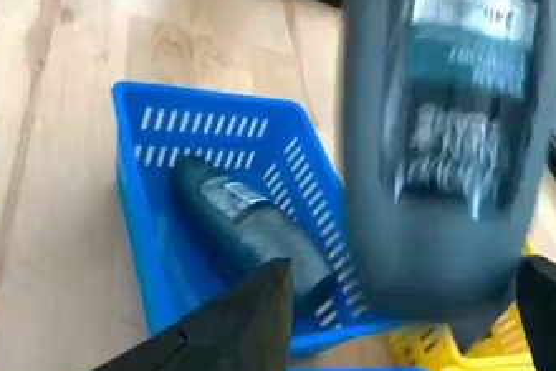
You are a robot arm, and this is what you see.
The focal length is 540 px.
How far must you still advance to be level with the blue tray at pixel x=252, y=133? Give it in centimetres. Return JSON. -> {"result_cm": 22}
Must the end effector translate rightward to align with the blue tray at pixel x=252, y=133? Return JSON. -> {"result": false}
